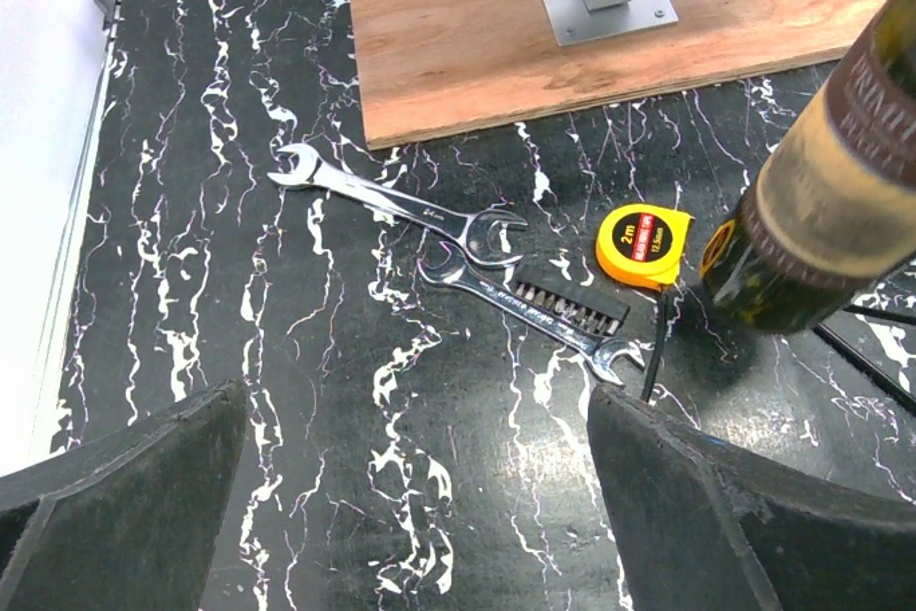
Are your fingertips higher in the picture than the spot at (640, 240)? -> No
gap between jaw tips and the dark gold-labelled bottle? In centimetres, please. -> 18.3 cm
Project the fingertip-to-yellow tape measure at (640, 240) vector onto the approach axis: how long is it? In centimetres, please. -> 21.4 cm
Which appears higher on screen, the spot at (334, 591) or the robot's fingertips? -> The robot's fingertips
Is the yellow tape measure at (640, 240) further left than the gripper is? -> No
